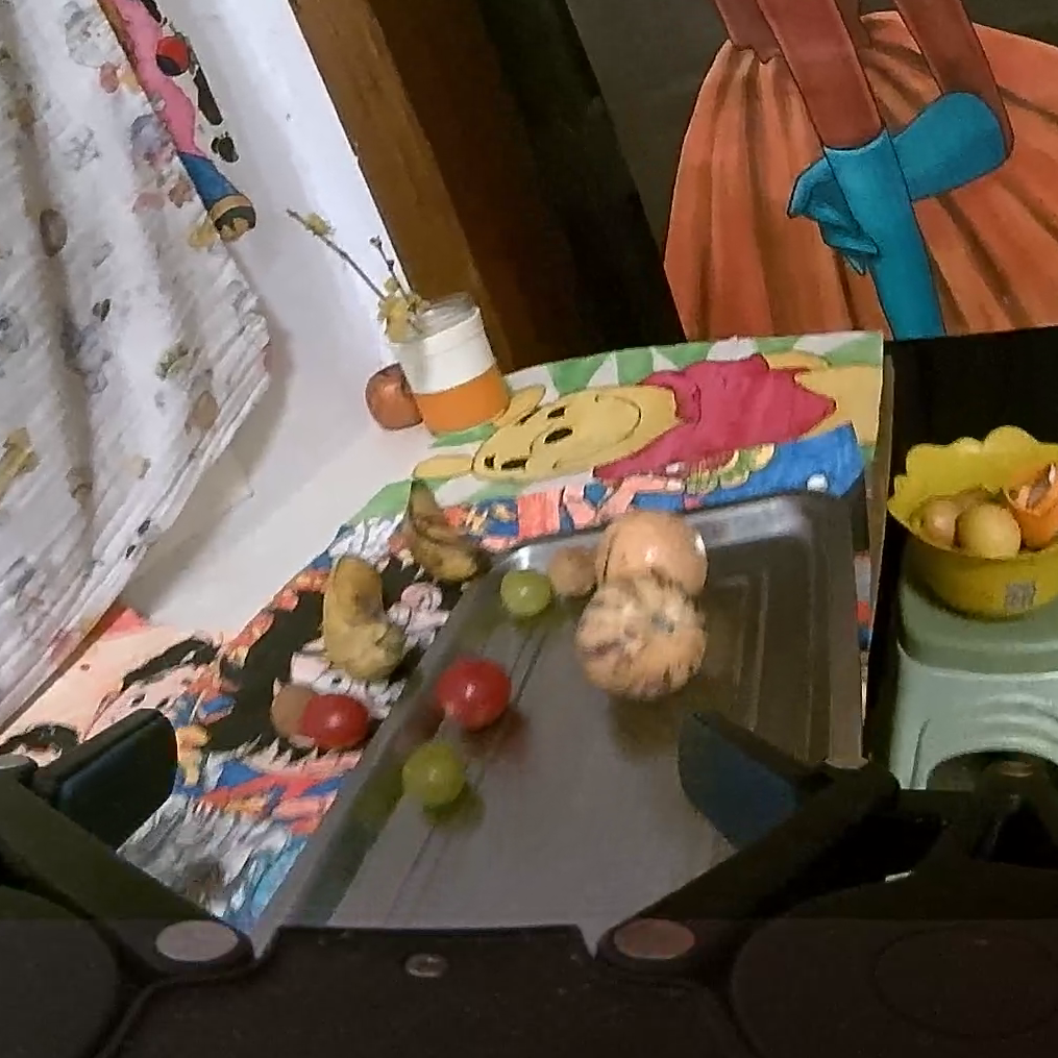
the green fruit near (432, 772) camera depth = 29.9 centimeters
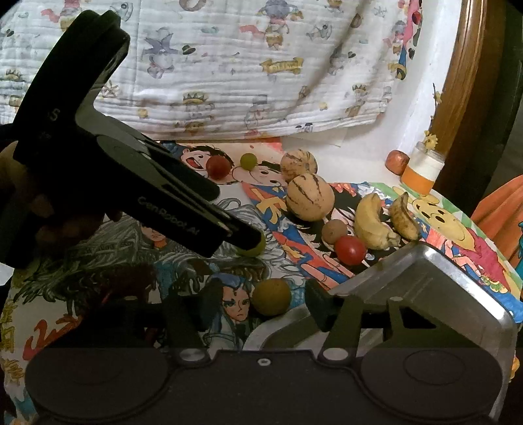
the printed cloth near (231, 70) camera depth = 29.7 centimeters
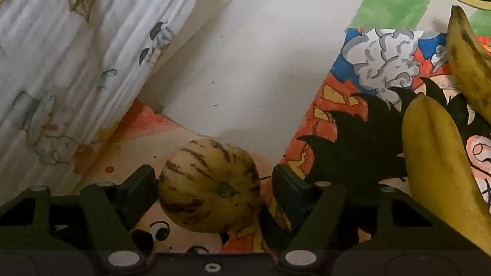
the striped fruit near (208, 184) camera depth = 13.6 centimeters
